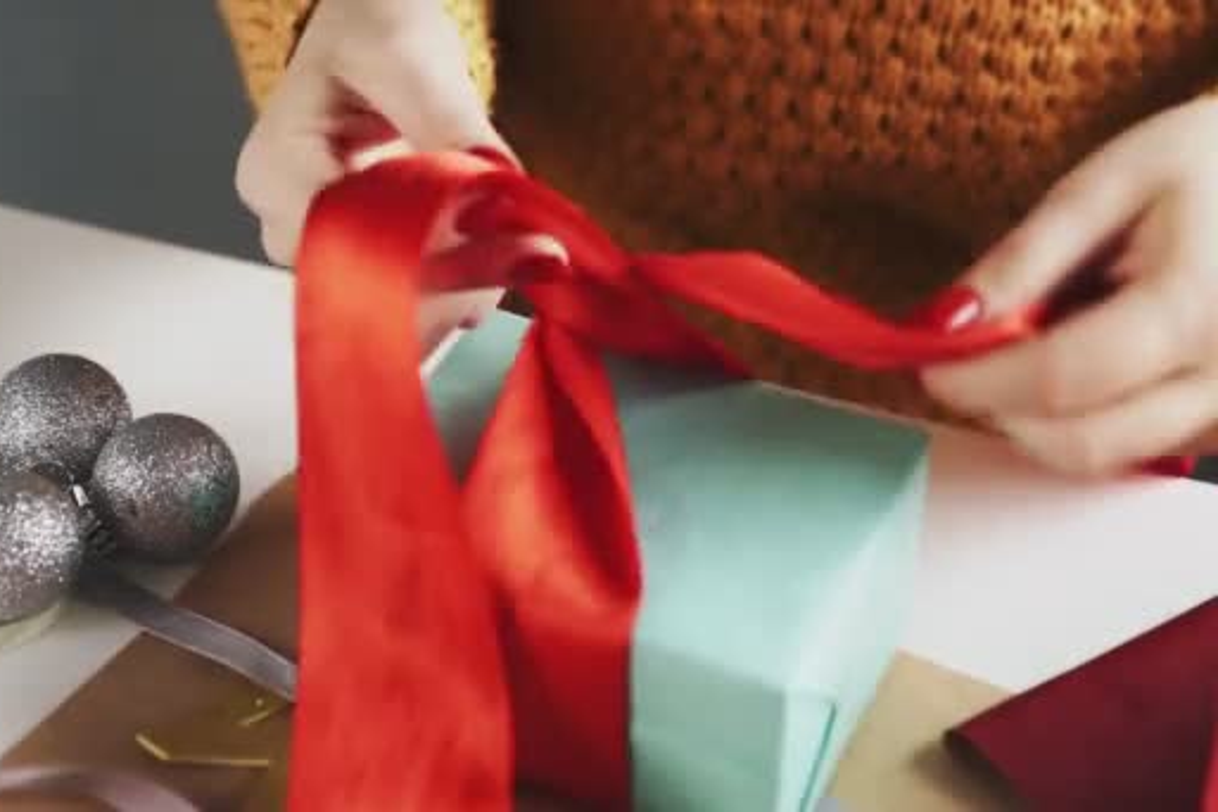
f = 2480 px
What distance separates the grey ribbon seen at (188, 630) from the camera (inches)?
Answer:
Approximately 35.0 inches.
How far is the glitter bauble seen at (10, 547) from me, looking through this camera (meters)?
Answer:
Approximately 0.881 meters.
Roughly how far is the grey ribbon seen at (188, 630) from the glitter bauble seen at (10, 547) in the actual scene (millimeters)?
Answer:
Approximately 70 millimeters.
